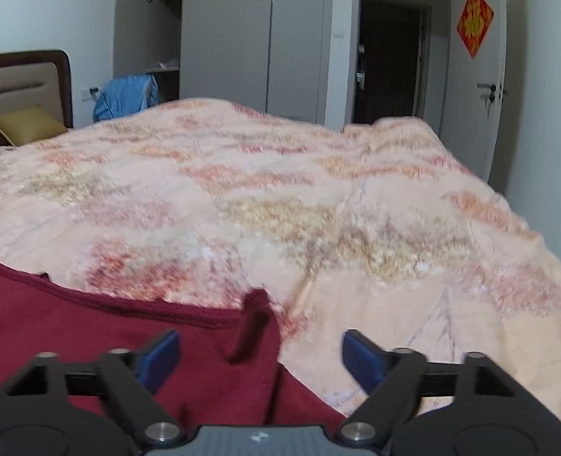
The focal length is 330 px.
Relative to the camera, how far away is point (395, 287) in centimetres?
31.3

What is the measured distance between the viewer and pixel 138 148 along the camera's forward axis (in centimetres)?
89.9

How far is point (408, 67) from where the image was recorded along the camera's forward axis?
11.869 feet

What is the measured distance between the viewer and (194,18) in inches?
98.05

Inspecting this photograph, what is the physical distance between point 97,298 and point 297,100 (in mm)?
2648

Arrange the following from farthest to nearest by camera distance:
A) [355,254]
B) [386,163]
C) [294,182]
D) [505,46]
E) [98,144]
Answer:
1. [505,46]
2. [98,144]
3. [386,163]
4. [294,182]
5. [355,254]

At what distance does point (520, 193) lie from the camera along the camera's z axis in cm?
179.9

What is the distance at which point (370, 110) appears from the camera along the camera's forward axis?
3894 mm

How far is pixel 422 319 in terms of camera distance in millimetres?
267

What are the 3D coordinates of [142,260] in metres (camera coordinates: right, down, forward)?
(-0.150, 0.034, 0.342)

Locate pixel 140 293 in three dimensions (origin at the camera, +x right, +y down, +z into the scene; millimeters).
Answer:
(-132, 61, 291)

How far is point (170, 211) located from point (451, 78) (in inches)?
102.64

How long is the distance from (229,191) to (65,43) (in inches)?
95.11

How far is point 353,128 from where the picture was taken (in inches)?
52.84

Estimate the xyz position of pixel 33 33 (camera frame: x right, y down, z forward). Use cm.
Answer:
(-165.1, -139.2, 152.2)

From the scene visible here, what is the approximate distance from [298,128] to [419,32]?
11.045 feet

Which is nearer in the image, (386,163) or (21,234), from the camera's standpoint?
(21,234)

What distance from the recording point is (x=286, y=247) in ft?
1.24

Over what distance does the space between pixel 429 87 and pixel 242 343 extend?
4051mm

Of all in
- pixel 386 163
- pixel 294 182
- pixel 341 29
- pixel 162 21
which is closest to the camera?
pixel 294 182

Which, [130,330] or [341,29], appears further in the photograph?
[341,29]

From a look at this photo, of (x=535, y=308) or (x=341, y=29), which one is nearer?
(x=535, y=308)

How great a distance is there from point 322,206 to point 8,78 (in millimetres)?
1993
